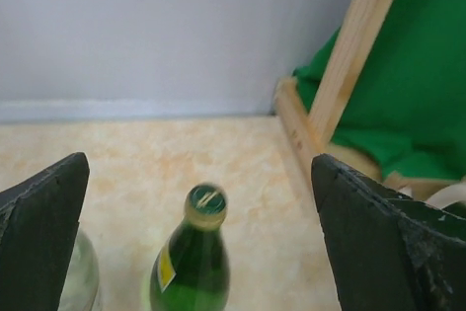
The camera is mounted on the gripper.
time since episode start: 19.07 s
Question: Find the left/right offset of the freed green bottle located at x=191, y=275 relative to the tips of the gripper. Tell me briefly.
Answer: That's 0.2 inches to the left.

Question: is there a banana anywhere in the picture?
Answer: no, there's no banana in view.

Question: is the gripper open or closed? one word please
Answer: open

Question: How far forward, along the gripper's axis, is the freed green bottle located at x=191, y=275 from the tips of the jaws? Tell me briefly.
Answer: 0.3 inches along the approach axis.

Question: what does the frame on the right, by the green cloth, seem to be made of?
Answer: it looks like it's made of light wood.

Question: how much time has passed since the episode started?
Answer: 19.07 seconds

